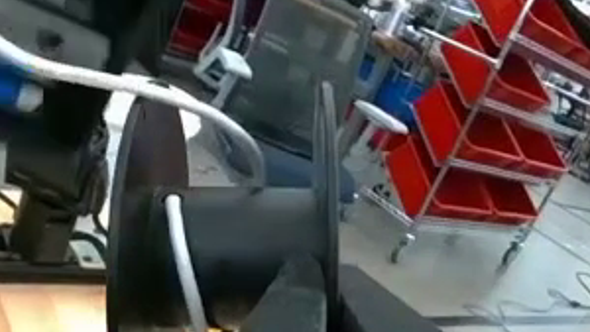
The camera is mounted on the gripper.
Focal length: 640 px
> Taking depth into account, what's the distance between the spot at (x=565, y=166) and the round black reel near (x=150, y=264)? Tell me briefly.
Around 4.04 m.
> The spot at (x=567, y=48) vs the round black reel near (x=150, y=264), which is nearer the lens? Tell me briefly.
I'd say the round black reel near (x=150, y=264).
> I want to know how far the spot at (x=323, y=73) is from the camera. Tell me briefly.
About 2.76 m.
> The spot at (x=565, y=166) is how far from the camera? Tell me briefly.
3.82 m, roughly.
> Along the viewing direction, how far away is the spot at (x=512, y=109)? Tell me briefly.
3.35 m from the camera.
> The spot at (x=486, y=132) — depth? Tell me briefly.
Roughly 3.45 m from the viewpoint.
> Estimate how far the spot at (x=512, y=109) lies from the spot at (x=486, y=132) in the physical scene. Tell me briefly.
approx 0.18 m
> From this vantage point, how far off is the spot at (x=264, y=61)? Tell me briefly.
2.64 m from the camera.
